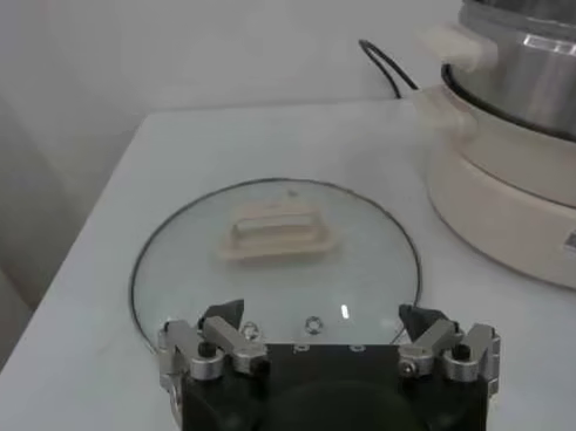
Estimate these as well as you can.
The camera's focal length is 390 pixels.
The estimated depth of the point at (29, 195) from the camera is 0.692 metres.
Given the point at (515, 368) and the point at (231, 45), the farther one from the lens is the point at (231, 45).
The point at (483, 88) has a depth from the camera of 0.311 metres.
